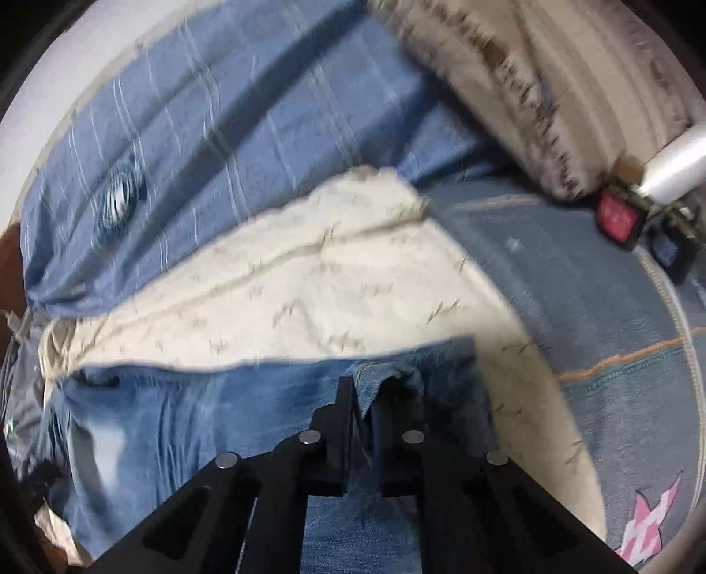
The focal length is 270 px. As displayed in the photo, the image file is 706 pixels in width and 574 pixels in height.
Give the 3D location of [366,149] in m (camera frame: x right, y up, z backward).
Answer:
(0.011, 0.199, -0.291)

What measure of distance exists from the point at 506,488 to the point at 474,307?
0.396 feet

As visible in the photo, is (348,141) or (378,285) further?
(348,141)

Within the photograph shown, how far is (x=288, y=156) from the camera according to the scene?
0.29 m

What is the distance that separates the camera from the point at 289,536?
4.2 cm

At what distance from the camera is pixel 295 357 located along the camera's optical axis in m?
0.16

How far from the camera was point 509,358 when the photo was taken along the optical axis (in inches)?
5.15

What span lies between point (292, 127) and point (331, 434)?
34.6 centimetres

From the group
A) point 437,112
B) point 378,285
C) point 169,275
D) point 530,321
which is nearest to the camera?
point 530,321

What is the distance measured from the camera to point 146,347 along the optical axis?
238mm

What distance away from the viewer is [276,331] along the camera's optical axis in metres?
0.17

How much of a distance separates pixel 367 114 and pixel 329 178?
98 mm

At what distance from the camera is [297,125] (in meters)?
0.28

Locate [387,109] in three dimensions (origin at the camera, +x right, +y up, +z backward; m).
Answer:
(0.036, 0.250, -0.266)

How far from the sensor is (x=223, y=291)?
0.24 metres

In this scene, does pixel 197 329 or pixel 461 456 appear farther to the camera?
pixel 197 329

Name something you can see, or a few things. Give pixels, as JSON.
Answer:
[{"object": "striped pillow", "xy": [551, 79]}, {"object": "grey patterned sheet", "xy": [618, 353]}, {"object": "jeans", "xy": [185, 411]}]

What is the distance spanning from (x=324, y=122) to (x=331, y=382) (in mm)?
307
